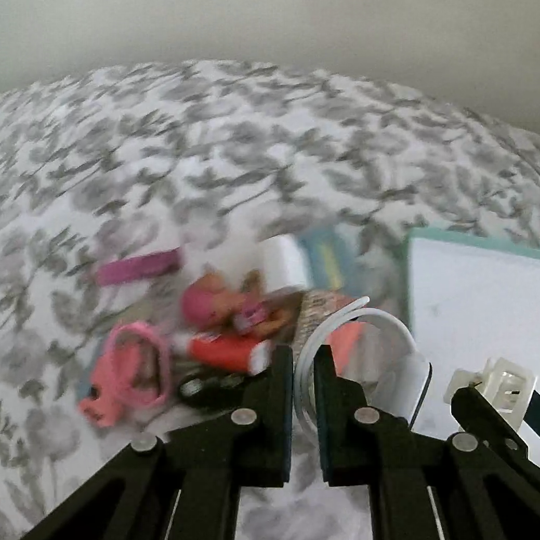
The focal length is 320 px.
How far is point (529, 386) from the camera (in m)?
0.14
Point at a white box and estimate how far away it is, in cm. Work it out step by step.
Location: (285, 261)
Edge pixels: (257, 267), (307, 260)
Size in pixels = √((307 - 257)² + (267 - 260)²) = 50 px
True size ≈ 3.8 cm
Depth = focal length · true size / size in pixels = 320 · 3.8 / 50 = 24.3 cm
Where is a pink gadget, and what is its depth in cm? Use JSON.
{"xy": [129, 379], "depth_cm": 19.9}
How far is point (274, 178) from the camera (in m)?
0.31
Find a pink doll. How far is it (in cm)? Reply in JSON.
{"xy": [217, 303], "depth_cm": 21.5}
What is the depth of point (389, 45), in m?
0.39
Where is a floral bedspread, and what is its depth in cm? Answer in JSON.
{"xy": [144, 165], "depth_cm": 30.4}
